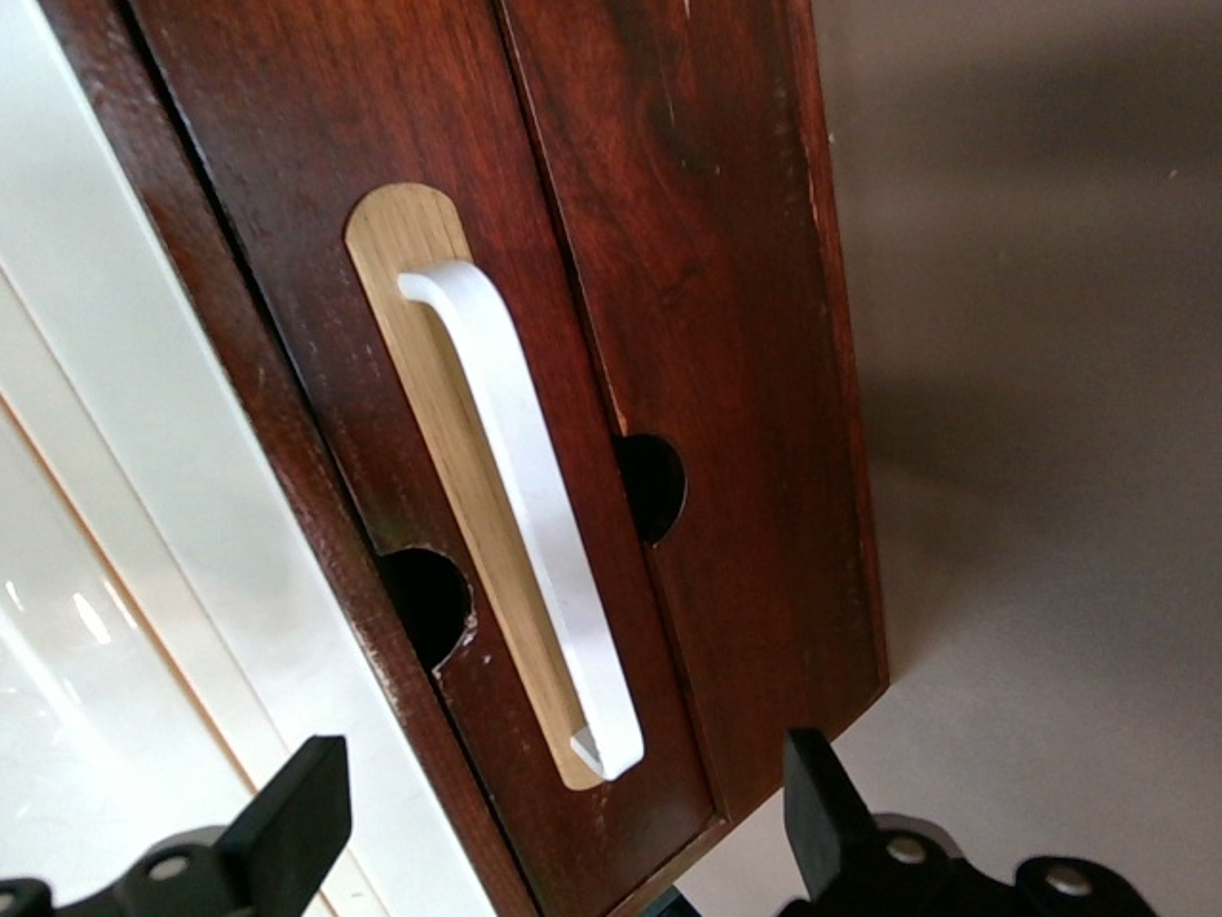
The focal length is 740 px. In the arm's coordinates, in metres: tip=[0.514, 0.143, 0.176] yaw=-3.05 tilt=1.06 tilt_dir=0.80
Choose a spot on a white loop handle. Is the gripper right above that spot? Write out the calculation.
White loop handle: pixel (526, 497)
Going straight down, the gripper lands at: (1029, 388)
Error right in the picture ≈ -0.046 m
Error up in the picture ≈ 0.014 m (measured in the arm's xy plane; from this camera angle, the point appears below the landing spot)
Picture right, in the arm's axes = (cos(yaw), sin(yaw)) = (cos(-3.05), sin(-3.05)) = (-0.996, -0.091)
Picture up, in the arm's axes = (-sin(yaw), cos(yaw)) = (0.091, -0.996)
Move = error right × picture right + error up × picture up = -0.046 × (-0.996, -0.091) + 0.014 × (0.091, -0.996) = (0.047, -0.010) m
Goal = tip + move = (0.514, 0.143) + (0.047, -0.010) = (0.561, 0.133) m
Distance to move = √(0.047² + (-0.010)²) = 0.048 m
Lined up (within 0.02 m)? 0.048 ≥ 0.02, so no
